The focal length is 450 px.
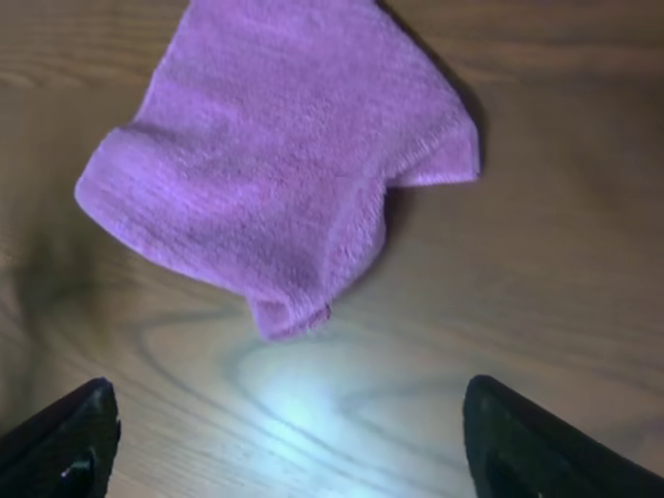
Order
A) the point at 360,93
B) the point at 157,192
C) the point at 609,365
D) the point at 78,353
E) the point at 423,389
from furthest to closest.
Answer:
the point at 78,353, the point at 157,192, the point at 360,93, the point at 423,389, the point at 609,365

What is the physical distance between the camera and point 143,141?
1.179 feet

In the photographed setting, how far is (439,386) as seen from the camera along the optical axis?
11.41 inches

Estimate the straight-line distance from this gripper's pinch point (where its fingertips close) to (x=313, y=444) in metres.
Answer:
0.241

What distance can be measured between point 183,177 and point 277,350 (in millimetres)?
155

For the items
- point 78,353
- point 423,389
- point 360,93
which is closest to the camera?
point 423,389

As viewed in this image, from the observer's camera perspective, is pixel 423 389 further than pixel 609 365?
Yes

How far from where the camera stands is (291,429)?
31.9 centimetres

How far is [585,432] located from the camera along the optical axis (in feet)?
0.867

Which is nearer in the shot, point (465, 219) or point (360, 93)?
point (465, 219)

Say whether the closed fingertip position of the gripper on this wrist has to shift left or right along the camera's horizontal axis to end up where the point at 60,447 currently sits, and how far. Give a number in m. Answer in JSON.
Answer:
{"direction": "left", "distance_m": 0.033}

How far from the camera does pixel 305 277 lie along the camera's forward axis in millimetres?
309

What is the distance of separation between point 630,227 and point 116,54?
0.420m

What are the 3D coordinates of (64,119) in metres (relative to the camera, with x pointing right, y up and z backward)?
(-0.261, 0.127, -0.411)

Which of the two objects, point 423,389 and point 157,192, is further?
point 157,192

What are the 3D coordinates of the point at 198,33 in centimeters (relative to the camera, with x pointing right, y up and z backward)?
(-11.1, 17.9, -36.1)

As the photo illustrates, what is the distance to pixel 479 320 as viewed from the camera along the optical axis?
0.936ft

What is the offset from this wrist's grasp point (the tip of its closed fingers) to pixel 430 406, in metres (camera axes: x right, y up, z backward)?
(0.072, -0.064, -0.196)

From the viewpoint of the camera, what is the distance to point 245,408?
0.331 meters

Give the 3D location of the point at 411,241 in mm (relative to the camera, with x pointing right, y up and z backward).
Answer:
(51, 5, -301)

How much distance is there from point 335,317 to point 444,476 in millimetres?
118

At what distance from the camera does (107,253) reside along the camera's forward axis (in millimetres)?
383

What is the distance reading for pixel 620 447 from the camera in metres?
0.259

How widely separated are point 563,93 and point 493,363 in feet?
0.543

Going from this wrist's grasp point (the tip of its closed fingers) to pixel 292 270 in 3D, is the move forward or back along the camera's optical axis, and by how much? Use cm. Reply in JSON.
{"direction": "forward", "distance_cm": 21.7}

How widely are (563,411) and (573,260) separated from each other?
8.6 centimetres

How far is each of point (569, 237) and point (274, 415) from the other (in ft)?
0.737
